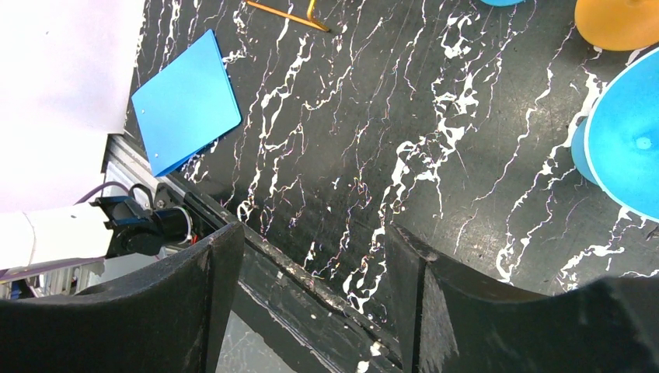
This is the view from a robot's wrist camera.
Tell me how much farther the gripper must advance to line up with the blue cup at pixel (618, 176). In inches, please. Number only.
1.3
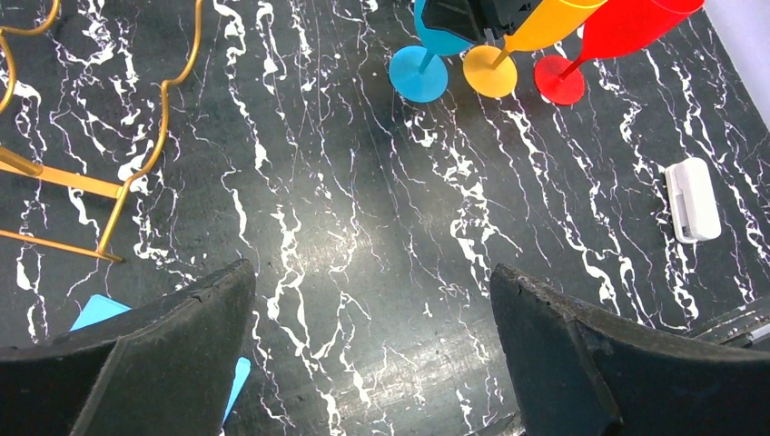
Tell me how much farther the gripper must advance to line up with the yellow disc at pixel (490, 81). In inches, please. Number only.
14.8
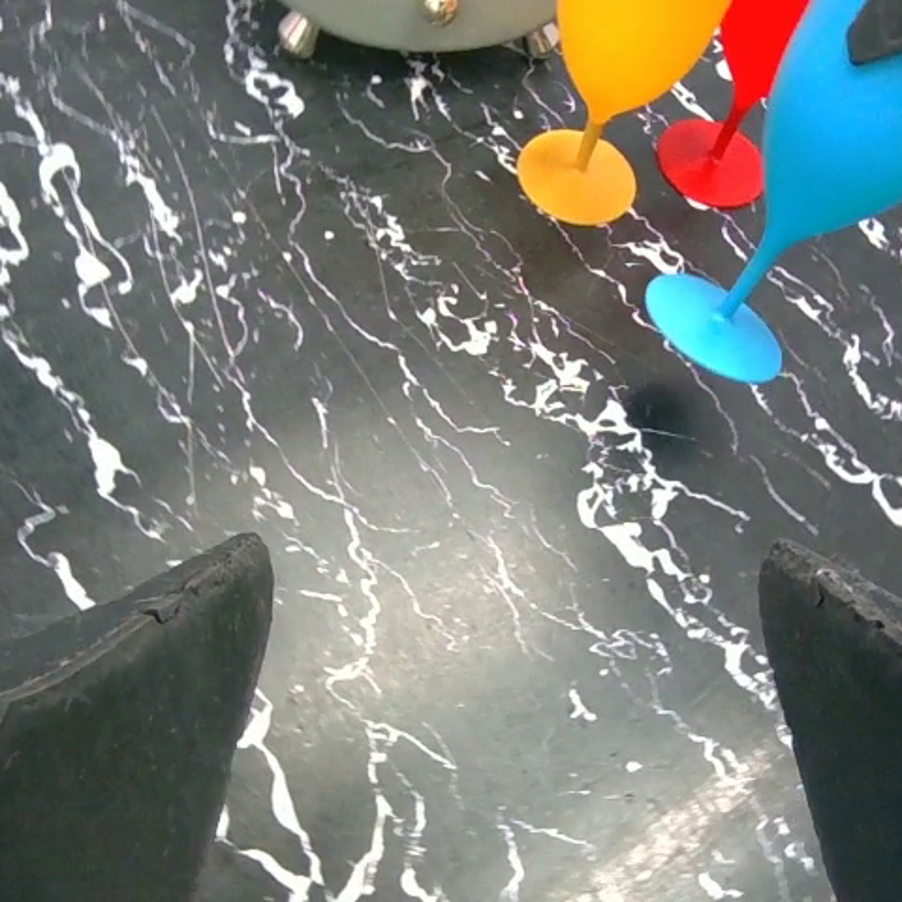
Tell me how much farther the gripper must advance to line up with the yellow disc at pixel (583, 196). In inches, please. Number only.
14.0
